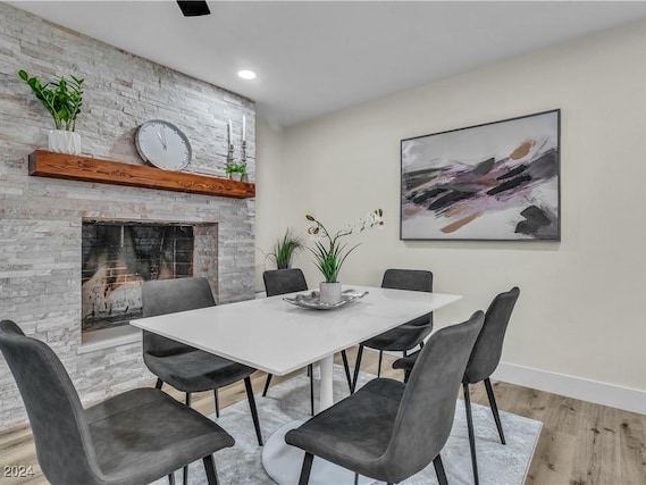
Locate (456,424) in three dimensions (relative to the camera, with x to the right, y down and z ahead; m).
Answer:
(0.80, 1.08, 2.11)

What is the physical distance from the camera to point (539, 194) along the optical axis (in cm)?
257

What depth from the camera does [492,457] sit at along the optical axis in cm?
180

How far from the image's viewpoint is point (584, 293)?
2.44 meters

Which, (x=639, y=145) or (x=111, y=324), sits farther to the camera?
(x=111, y=324)

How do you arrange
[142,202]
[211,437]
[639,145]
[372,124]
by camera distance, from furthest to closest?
1. [372,124]
2. [142,202]
3. [639,145]
4. [211,437]

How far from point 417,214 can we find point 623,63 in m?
1.72

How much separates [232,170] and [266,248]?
1172 millimetres

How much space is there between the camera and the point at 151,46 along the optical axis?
2642 mm

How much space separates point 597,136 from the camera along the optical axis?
239 centimetres

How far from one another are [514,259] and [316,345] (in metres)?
2.14

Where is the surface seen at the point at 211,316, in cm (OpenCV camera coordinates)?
(-53, 35, 171)

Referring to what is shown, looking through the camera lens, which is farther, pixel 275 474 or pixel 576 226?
pixel 576 226

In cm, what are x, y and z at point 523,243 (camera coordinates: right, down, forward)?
(153, 1, 268)

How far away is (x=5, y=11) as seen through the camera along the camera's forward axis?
222cm

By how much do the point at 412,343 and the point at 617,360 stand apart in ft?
4.53

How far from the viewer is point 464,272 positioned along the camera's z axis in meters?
2.98

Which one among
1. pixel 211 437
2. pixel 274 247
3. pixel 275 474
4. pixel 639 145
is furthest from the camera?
pixel 274 247

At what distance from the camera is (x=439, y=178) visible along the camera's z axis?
3.06m

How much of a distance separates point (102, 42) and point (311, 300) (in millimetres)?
2397

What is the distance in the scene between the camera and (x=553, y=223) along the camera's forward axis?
8.28 ft

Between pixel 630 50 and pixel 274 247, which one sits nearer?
pixel 630 50

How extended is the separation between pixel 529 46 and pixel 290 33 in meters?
1.73
